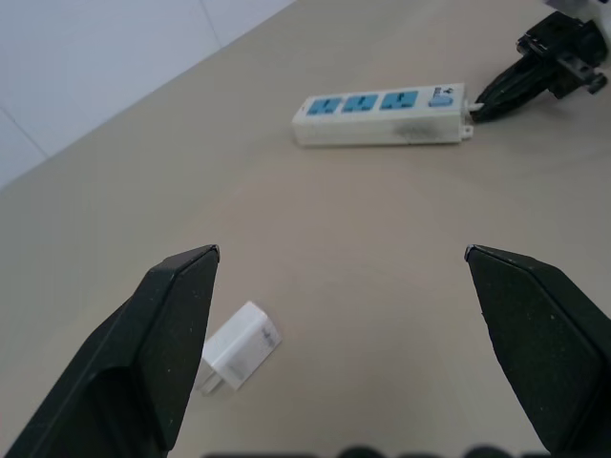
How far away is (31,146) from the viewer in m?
0.555

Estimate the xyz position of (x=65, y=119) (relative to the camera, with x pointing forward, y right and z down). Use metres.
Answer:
(0.577, -0.367, -0.169)

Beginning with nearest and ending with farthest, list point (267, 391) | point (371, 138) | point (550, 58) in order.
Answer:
point (267, 391) < point (550, 58) < point (371, 138)

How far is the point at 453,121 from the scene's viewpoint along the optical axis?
32.7cm

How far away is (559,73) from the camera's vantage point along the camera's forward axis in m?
0.310

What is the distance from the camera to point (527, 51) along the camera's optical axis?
321 millimetres

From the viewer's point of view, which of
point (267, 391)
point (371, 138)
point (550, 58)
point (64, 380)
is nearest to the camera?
point (64, 380)

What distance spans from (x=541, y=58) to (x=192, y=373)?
1.180 feet

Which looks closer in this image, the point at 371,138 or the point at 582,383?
the point at 582,383

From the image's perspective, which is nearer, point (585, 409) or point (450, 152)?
point (585, 409)

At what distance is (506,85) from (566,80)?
1.75 inches

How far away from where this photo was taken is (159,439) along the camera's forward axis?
0.222 feet

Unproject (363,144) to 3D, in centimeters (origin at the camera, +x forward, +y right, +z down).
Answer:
(38.1, 5.9, -8.5)

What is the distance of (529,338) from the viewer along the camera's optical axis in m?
0.075

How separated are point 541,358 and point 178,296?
0.232 feet

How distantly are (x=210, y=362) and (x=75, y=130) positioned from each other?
53.7cm

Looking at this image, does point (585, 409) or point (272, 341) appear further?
point (272, 341)

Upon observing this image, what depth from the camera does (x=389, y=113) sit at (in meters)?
0.350

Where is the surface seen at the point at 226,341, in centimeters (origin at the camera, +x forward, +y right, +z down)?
(22.2, -4.6, 6.6)

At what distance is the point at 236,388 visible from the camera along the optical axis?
23.5cm

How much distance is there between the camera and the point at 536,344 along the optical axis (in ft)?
0.239

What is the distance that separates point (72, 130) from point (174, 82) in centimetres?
18.7

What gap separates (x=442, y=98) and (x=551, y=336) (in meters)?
0.314
